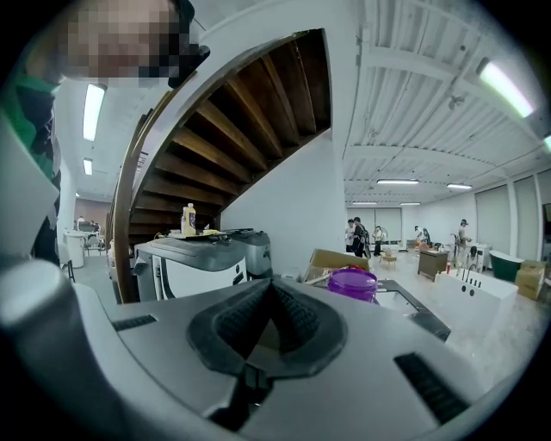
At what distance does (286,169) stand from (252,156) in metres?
0.545

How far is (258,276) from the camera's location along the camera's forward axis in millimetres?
1245

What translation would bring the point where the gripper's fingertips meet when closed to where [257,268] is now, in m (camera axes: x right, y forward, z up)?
(-0.157, 1.139, -0.451)

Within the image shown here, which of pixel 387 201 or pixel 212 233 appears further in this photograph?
pixel 387 201

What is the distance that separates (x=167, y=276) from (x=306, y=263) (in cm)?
154.1

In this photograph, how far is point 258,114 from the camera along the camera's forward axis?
990 millimetres

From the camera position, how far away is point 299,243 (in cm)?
170.0

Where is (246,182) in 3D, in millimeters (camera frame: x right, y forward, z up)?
(-395, 1805, 512)

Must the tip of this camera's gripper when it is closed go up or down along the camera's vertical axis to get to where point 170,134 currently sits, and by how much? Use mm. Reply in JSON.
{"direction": "up", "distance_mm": 642}

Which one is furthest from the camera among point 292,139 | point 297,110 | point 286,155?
point 286,155

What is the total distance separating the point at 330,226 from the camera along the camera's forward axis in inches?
63.48

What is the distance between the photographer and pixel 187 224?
0.761 m

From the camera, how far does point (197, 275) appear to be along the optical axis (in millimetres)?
511

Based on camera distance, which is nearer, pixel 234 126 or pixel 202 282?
pixel 202 282

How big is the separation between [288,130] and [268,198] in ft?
3.005

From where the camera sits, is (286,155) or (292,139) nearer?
(292,139)

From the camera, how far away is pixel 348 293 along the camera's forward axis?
1.084 ft

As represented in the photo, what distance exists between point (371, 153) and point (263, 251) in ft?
8.424

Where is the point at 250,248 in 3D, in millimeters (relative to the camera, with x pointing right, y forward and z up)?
(-225, 1226, -295)

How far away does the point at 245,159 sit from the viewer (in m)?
1.468

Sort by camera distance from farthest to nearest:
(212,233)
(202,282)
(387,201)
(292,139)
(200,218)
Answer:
(387,201)
(200,218)
(292,139)
(212,233)
(202,282)

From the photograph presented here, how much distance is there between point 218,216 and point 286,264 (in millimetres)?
1349

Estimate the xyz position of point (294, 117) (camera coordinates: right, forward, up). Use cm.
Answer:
(22.5, 126.4, 114.6)

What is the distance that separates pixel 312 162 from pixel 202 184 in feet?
4.768

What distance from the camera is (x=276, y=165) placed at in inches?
69.21

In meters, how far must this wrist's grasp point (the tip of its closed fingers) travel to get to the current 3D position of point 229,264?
0.633

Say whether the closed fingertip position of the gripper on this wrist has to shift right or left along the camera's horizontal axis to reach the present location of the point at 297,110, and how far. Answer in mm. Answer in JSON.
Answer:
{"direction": "right", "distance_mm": 261}
